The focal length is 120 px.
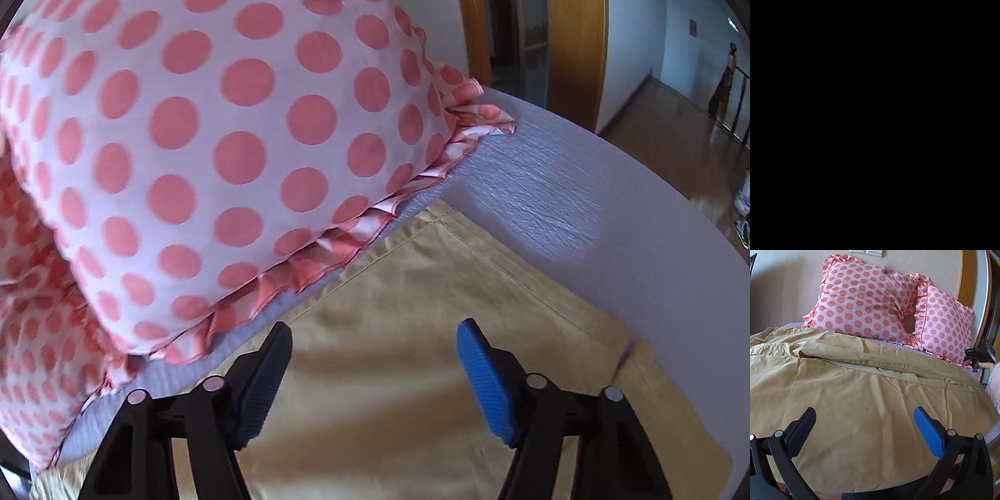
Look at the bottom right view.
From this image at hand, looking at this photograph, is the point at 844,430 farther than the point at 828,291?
No

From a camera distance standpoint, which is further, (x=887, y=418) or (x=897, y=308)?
(x=897, y=308)

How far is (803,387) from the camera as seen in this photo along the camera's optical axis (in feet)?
0.509

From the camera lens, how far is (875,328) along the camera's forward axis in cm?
41.7

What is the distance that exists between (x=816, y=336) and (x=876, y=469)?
363 mm

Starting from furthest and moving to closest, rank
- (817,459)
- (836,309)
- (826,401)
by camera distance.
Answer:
(836,309), (826,401), (817,459)

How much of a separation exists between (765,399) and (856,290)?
0.471 m

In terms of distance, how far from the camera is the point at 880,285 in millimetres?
393

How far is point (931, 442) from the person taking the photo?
0.074 meters

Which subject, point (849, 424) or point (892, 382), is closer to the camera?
point (849, 424)

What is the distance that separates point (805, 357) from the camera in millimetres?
208

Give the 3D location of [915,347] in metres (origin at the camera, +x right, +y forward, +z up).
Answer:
(0.176, 0.482, 0.120)

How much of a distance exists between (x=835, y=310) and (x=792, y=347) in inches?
9.41

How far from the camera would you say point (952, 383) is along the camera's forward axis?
1.005 ft

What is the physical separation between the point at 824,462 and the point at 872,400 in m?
0.115

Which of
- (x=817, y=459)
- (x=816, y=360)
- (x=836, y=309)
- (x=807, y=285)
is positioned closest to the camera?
(x=817, y=459)

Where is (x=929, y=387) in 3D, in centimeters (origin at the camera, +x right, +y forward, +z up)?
(12.6, 25.3, -2.9)

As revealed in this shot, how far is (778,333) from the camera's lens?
0.920ft

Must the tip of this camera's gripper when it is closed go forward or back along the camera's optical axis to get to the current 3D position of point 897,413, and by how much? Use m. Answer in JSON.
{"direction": "forward", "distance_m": 0.040}

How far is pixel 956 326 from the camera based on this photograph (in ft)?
1.445

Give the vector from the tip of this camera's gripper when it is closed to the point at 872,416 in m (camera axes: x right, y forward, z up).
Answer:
(0.008, 0.026, -0.020)

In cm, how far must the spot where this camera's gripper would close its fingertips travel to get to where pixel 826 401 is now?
6.1

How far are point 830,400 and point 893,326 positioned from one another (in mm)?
392

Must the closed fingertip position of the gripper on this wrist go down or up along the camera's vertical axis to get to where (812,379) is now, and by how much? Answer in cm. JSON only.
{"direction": "up", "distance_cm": 2.8}

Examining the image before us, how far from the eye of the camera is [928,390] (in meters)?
0.242

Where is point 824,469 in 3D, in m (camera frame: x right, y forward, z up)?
(-0.047, 0.080, -0.094)

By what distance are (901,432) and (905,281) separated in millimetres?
585
